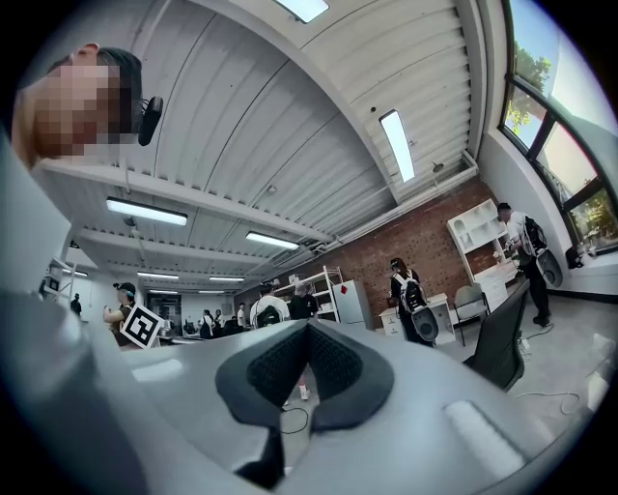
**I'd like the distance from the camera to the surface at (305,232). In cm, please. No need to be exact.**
314

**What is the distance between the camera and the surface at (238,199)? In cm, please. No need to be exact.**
204

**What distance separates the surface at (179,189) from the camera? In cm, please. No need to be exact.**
144

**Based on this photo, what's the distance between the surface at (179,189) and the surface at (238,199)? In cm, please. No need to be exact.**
85

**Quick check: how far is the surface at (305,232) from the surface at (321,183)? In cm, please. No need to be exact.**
123

